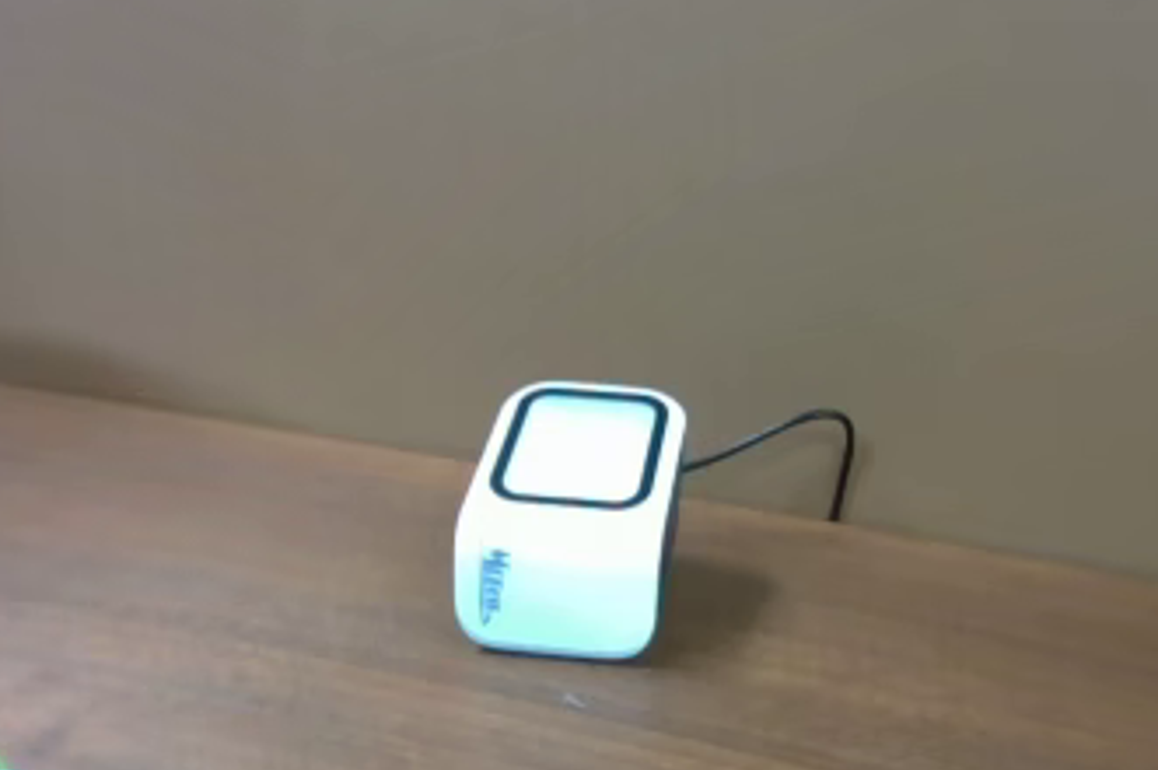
> Determine the physical width of the white scanner seen at 565,537.
1) 9.2 centimeters
2) 2.4 centimeters
3) 4.7 centimeters
1)
> Along the viewing direction, how far away is the white scanner seen at 565,537?
1) 131.5 centimeters
2) 79.5 centimeters
3) 29.0 centimeters
4) 48.0 centimeters
4)
